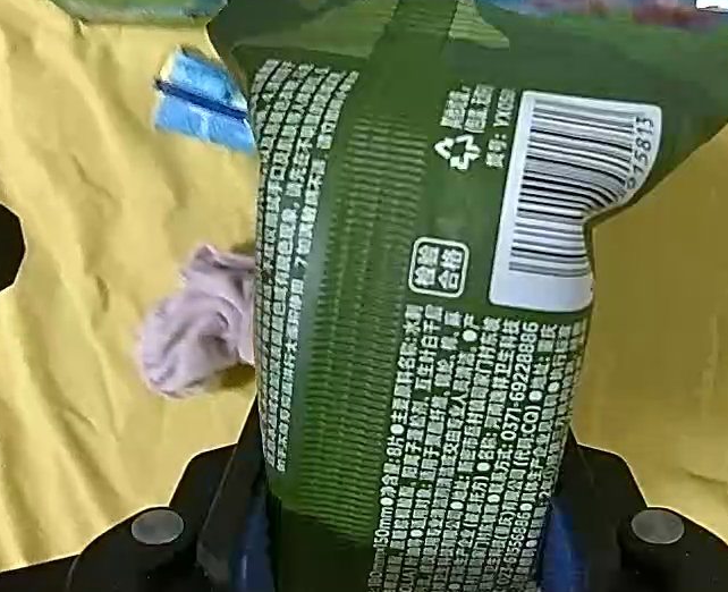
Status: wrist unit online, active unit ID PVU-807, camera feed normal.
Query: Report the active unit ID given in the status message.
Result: PVU-807
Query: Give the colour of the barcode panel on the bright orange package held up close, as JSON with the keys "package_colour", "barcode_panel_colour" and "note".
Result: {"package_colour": "green", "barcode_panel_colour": "white", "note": "The package held up close is green, not bright orange."}
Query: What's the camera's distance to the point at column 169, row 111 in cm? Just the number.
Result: 28.4
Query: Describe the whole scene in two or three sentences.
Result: A green package with white Chinese text and a barcode fills the middle of the view, with black gripper parts on both sides at the bottom. Behind it on the left are a small blue packet and a crumpled pink cloth-like item, lying on wrinkled yellow fabric. Parts of other colourful items show along the top edge.
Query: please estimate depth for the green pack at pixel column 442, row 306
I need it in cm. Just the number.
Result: 7.6
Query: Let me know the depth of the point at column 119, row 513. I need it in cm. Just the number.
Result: 30.2
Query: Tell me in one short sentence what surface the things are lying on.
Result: They are lying on a wrinkled yellow cloth.
